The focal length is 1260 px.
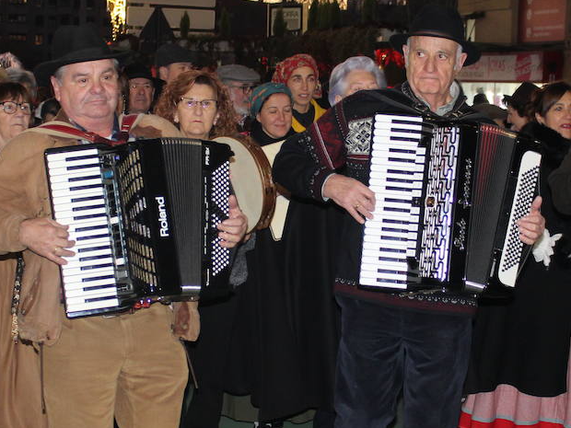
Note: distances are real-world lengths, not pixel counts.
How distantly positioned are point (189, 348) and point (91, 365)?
186 cm

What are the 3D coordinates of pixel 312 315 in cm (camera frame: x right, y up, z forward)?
(16, -58, 719)

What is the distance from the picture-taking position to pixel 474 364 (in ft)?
23.7

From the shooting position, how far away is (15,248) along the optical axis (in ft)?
15.8

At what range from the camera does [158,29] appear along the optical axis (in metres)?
16.0

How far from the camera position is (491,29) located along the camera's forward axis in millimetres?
30502

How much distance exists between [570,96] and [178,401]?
11.0 feet

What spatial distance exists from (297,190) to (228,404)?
2943mm

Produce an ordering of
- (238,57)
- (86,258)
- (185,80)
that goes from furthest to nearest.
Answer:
(238,57) > (185,80) > (86,258)

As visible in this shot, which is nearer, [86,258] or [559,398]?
[86,258]

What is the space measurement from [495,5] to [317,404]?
24480 mm

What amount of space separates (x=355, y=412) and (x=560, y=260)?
146 centimetres

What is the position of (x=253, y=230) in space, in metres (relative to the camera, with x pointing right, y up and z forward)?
(-0.13, -0.07, 5.39)

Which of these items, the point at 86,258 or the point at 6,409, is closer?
the point at 86,258

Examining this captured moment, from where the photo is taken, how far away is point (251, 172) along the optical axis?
547 cm

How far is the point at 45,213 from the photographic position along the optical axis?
498 centimetres

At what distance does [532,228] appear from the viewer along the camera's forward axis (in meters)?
5.12

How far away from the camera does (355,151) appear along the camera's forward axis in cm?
526

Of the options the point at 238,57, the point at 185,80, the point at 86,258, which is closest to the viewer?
the point at 86,258

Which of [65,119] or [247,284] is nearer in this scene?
[65,119]

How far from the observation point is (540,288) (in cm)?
717

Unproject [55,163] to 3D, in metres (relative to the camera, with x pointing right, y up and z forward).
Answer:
(-0.84, 0.18, 4.64)

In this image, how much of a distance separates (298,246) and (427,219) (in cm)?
221
